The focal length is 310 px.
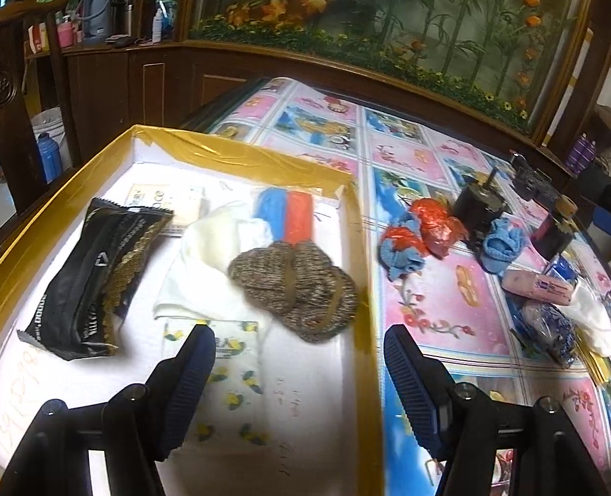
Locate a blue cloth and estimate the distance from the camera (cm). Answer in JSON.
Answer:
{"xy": [502, 245], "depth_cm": 28.8}

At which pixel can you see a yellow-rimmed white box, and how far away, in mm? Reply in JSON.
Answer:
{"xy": [361, 261], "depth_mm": 221}

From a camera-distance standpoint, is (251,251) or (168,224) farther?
(168,224)

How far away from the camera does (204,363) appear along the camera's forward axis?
0.099 m

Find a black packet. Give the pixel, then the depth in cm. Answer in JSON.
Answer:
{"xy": [95, 271], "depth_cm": 15.2}

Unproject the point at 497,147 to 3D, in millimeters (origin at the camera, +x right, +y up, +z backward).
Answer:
(965, 501, -1271)

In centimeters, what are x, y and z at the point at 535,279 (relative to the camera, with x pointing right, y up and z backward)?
(22.7, -3.1, -24.1)

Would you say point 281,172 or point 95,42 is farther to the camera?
point 95,42

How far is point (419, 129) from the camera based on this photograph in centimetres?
63.0

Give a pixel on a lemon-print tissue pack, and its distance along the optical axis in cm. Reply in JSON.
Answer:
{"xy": [231, 371], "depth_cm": 14.6}

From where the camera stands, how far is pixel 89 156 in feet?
4.527

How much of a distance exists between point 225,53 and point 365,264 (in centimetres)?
135.4

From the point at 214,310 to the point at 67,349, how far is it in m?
0.094

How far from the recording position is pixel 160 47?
42.76 inches

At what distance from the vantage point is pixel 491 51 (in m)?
1.063

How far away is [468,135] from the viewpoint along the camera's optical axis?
127.2 cm

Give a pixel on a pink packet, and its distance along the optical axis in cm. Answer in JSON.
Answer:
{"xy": [537, 286], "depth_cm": 24.0}

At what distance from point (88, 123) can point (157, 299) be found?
1.656 m

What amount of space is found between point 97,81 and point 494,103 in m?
1.961

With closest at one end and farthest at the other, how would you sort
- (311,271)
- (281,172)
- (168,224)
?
(311,271)
(168,224)
(281,172)

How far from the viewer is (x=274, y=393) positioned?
6.66 inches

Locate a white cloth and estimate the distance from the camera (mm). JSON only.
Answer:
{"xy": [206, 251], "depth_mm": 198}

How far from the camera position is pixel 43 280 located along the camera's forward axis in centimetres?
16.4
